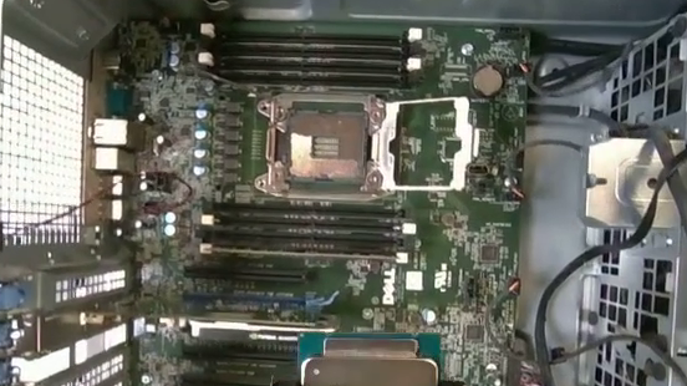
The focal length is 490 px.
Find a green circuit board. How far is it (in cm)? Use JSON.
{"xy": [336, 249], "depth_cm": 36.2}
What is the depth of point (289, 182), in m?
0.361
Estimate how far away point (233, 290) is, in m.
0.367
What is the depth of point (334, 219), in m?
0.361
